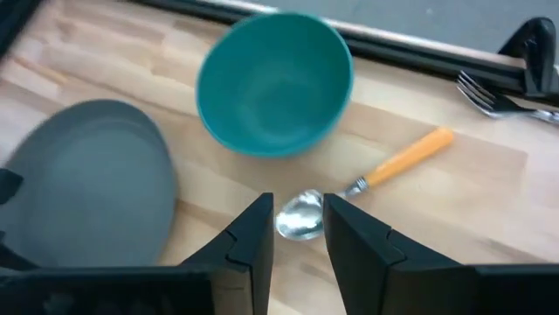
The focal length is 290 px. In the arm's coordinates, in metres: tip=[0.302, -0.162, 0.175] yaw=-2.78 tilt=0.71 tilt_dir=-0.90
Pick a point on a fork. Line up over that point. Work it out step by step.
Fork: pixel (500, 105)
Going straight down, the gripper lands at: (337, 233)
Offset right in the picture ≈ 0.167 m
Offset up in the picture ≈ 0.119 m
Picture right, in the arm's axes = (cos(yaw), sin(yaw)) = (cos(-2.78), sin(-2.78)) = (-0.935, -0.354)
Picture up, in the arm's axes = (-sin(yaw), cos(yaw)) = (0.354, -0.935)
Move = offset right × picture right + offset up × picture up = 0.167 × (-0.935, -0.354) + 0.119 × (0.354, -0.935) = (-0.114, -0.170) m
Target = tip + move = (0.302, -0.162) + (-0.114, -0.170) = (0.188, -0.332) m
Length of the move = √((-0.114)² + (-0.170)²) = 0.205 m
Lined up before the move (within 0.02 m)? 0.205 ≥ 0.02, so no
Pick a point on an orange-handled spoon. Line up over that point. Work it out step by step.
Orange-handled spoon: pixel (376, 178)
Going straight down, the gripper lands at: (337, 233)
Offset right in the picture ≈ 0.040 m
Offset up in the picture ≈ 0.050 m
Picture right, in the arm's axes = (cos(yaw), sin(yaw)) = (cos(-2.78), sin(-2.78)) = (-0.935, -0.354)
Picture up, in the arm's axes = (-sin(yaw), cos(yaw)) = (0.354, -0.935)
Move = offset right × picture right + offset up × picture up = 0.040 × (-0.935, -0.354) + 0.050 × (0.354, -0.935) = (-0.020, -0.061) m
Target = tip + move = (0.302, -0.162) + (-0.020, -0.061) = (0.282, -0.223) m
Length of the move = √((-0.020)² + (-0.061)²) = 0.064 m
Lined up before the move (within 0.02 m)? 0.064 ≥ 0.02, so no
